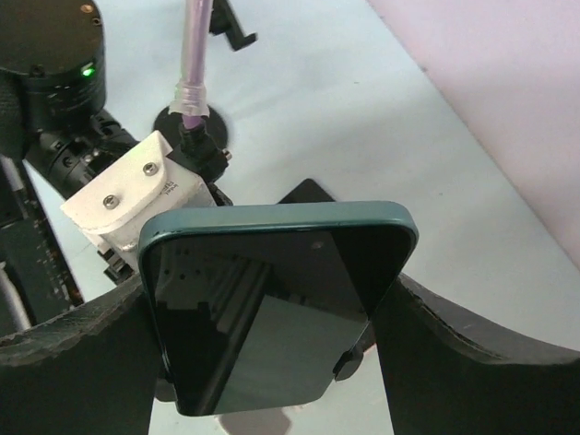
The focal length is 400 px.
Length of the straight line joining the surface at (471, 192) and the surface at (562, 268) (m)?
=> 0.196 meters
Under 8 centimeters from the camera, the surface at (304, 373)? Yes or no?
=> no
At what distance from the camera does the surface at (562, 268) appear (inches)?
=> 27.0 inches
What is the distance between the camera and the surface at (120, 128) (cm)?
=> 23.7 centimeters
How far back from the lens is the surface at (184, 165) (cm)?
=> 16.0 centimeters
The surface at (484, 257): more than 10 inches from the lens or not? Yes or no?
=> yes
